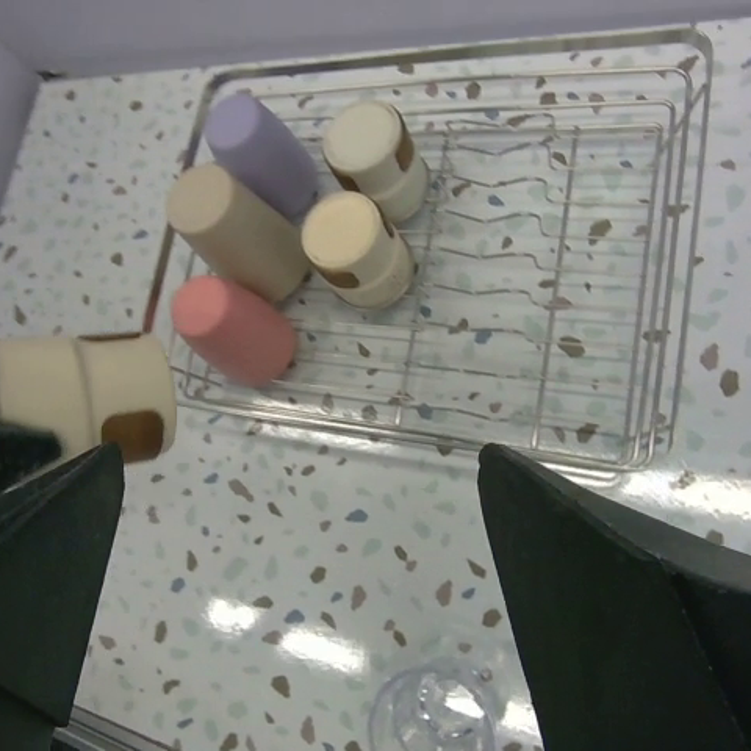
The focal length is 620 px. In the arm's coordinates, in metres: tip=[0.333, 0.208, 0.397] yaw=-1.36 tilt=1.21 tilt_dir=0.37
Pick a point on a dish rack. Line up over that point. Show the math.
Dish rack: pixel (559, 313)
Spot straight below the gripper: (481, 539)
Error right in the picture ≈ 0.078 m
Error up in the picture ≈ 0.181 m
Picture right, in the arm's axes = (cos(yaw), sin(yaw)) = (cos(-1.36), sin(-1.36)) = (0.209, -0.978)
Picture up, in the arm's axes = (-sin(yaw), cos(yaw)) = (0.978, 0.209)
Move = error right · picture right + error up · picture up = 0.078 · (0.209, -0.978) + 0.181 · (0.978, 0.209) = (0.193, -0.038) m
Goal = tip + move = (0.333, 0.208) + (0.193, -0.038) = (0.526, 0.170) m
Length of the move = √(0.193² + (-0.038)²) = 0.197 m
Lined up already (within 0.02 m)? 0.197 ≥ 0.02, so no
